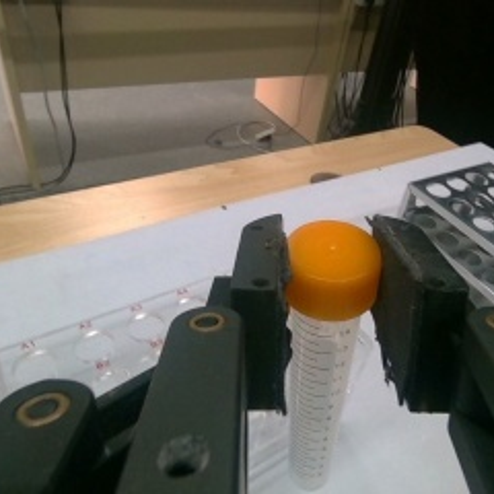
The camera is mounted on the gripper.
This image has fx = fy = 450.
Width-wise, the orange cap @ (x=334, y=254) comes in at 0.7 inches.
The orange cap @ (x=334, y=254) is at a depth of 3.8 inches.
